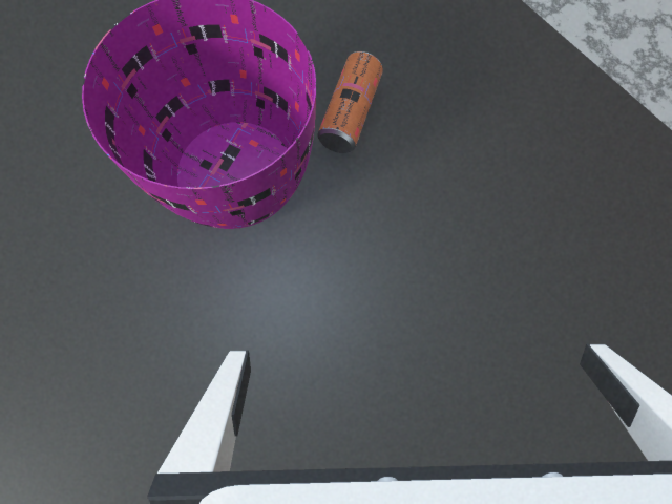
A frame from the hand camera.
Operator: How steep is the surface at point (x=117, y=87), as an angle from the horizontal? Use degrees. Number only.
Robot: 88
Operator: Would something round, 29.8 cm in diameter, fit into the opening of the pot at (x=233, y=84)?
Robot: no
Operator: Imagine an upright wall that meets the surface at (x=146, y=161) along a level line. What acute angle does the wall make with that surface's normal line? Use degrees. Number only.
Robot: 78
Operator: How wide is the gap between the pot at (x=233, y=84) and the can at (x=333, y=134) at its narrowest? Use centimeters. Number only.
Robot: 2.9
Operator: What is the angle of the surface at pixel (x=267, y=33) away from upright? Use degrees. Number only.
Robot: 1
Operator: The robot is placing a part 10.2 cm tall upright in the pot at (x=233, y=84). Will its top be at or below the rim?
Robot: yes
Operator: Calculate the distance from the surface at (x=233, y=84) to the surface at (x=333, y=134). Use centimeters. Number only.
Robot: 14.2
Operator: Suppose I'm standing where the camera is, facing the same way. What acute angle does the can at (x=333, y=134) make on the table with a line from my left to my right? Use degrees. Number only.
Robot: 71
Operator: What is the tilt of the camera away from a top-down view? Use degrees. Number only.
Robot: 16
